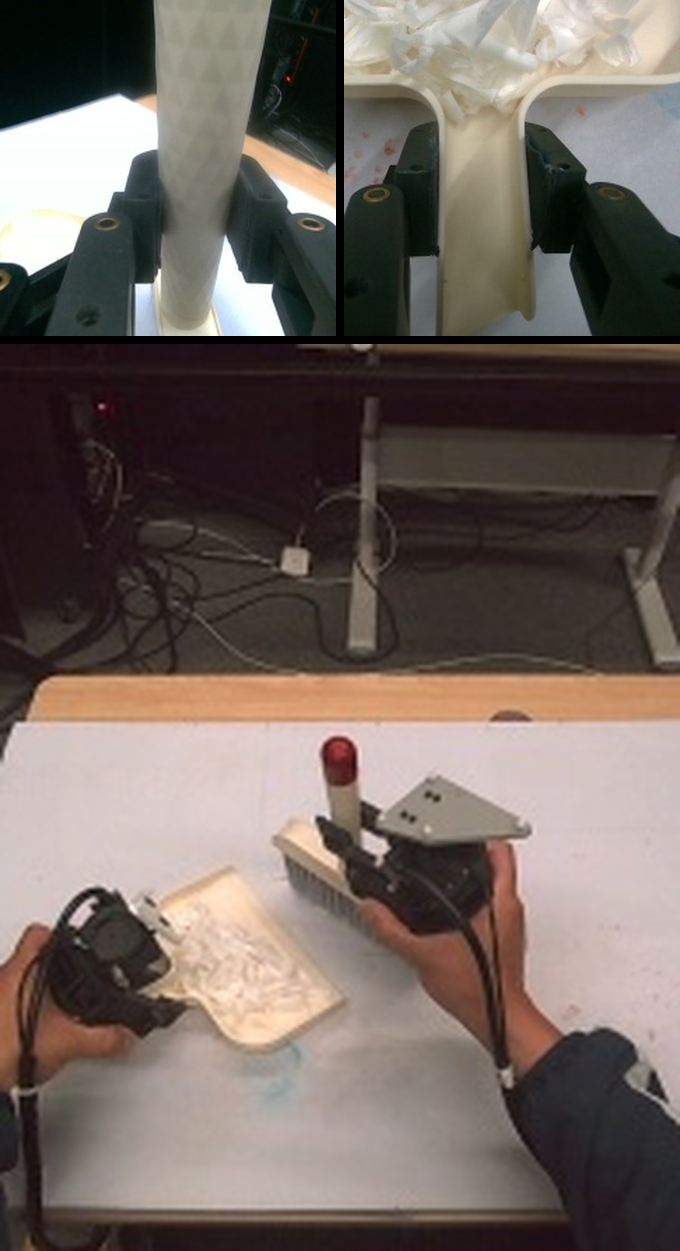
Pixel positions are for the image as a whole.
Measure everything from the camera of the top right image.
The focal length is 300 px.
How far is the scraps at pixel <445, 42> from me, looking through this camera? Looks like 8.3 centimeters.
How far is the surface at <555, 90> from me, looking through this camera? Looks like 9.6 centimeters.
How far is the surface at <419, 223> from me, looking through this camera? Looks like 7.1 centimeters.
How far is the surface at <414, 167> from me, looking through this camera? Looks like 7.0 centimeters.
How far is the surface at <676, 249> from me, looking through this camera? Looks like 5.9 centimeters.
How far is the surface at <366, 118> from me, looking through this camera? Looks like 11.1 centimeters.
